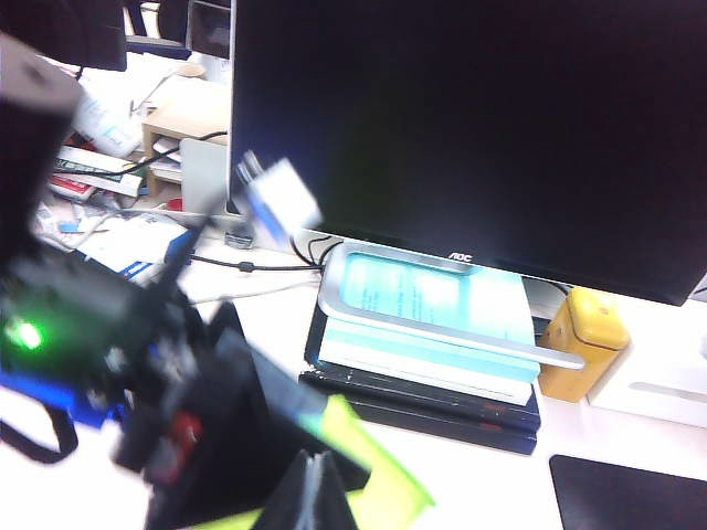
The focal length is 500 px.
> Is the monitor near column 521, row 137 beyond where the jaws end up after a 100 cm advance along their pointing direction?
No.
> Do I correct left or right to get aligned with the monitor near column 521, row 137?
Right.
